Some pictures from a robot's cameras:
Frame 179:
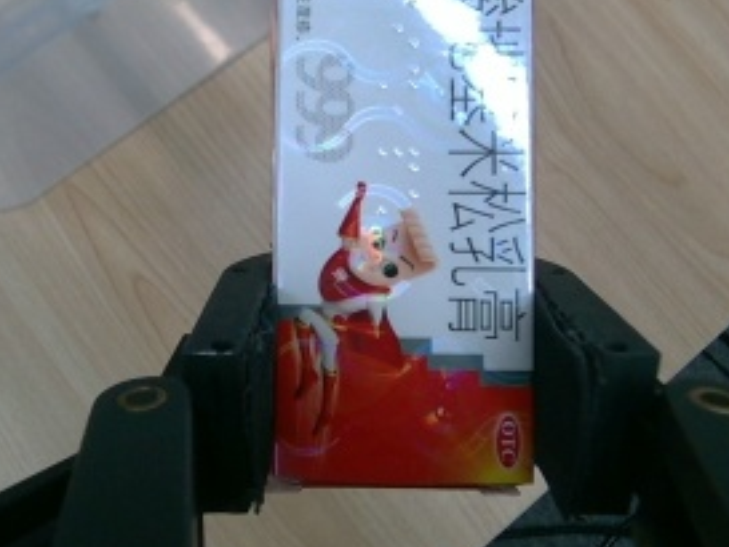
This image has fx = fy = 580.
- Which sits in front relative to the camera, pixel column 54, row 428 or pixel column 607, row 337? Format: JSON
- {"estimate": "pixel column 607, row 337"}
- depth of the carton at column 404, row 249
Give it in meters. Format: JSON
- {"estimate_m": 0.090}
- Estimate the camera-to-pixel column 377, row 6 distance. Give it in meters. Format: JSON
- {"estimate_m": 0.091}
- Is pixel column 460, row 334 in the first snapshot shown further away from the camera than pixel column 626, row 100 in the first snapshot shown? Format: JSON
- {"estimate": false}
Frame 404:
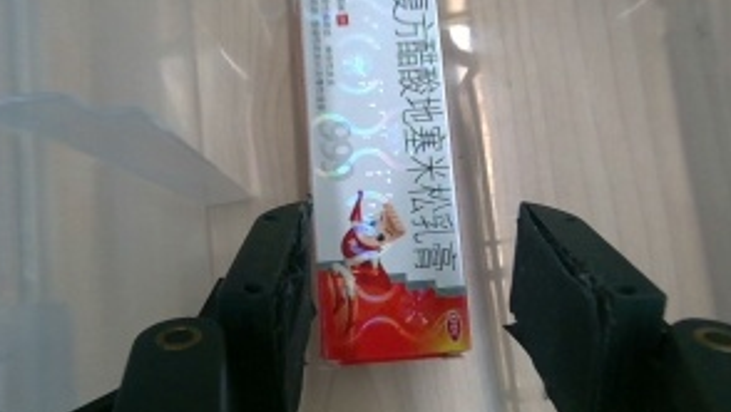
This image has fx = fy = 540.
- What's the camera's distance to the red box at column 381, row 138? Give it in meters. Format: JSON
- {"estimate_m": 0.149}
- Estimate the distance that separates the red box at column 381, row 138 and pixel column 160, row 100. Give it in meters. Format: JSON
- {"estimate_m": 0.081}
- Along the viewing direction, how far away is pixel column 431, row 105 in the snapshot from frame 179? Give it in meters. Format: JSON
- {"estimate_m": 0.091}
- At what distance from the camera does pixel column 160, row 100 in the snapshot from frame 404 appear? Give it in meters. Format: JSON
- {"estimate_m": 0.180}
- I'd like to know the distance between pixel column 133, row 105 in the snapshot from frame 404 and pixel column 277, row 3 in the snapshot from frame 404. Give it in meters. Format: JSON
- {"estimate_m": 0.059}
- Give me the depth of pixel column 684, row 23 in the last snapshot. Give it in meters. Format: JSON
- {"estimate_m": 0.184}
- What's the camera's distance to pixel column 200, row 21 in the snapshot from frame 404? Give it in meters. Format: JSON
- {"estimate_m": 0.184}
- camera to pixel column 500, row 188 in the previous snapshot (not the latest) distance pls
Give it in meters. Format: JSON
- {"estimate_m": 0.091}
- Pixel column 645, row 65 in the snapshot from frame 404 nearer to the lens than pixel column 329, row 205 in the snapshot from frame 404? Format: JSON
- {"estimate": false}
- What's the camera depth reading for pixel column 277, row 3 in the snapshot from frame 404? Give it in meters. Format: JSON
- {"estimate_m": 0.185}
